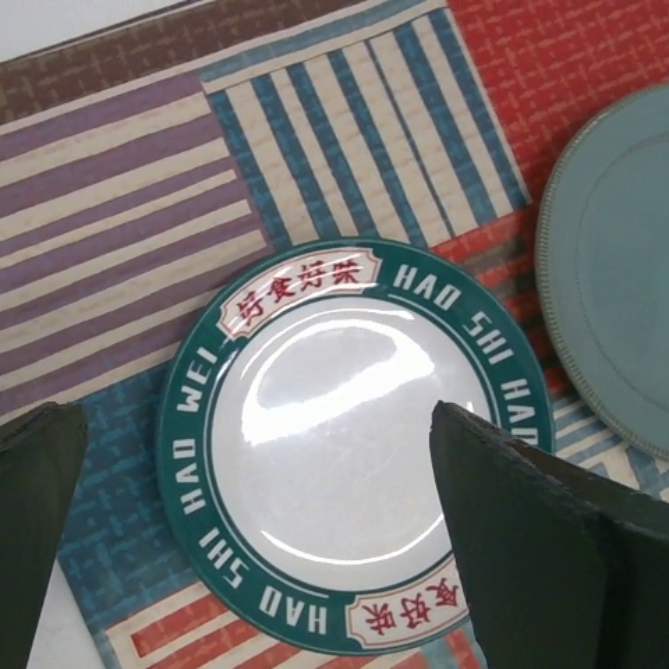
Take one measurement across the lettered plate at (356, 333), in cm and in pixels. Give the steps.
Physical size ≈ 19.8 cm
Edges: (253, 623), (435, 256)
Size in pixels = sqrt((435 - 253)^2 + (623 - 256)^2) = 410 px
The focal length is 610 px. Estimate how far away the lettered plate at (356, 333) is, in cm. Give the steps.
Distance from the camera = focal length * physical size / size in pixels = 610 * 19.8 / 410 = 29.5 cm
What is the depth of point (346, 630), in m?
0.286
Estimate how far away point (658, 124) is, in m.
0.343
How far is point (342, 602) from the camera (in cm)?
29.3
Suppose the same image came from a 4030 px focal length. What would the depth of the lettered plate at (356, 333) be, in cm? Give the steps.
Distance from the camera = focal length * physical size / size in pixels = 4030 * 19.8 / 410 = 194.6 cm
